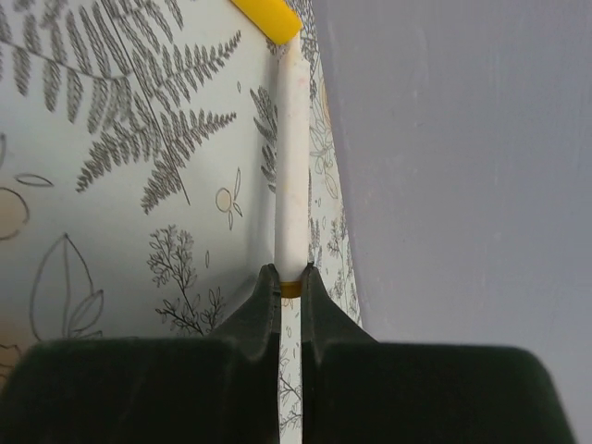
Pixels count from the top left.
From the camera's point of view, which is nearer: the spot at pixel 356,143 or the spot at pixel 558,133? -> the spot at pixel 558,133
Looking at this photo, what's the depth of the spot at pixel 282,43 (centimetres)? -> 14.3 cm
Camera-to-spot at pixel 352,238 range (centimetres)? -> 23.4 cm
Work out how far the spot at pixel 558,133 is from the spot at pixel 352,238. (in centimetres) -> 12.0 cm
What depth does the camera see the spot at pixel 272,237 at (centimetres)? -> 15.7 cm
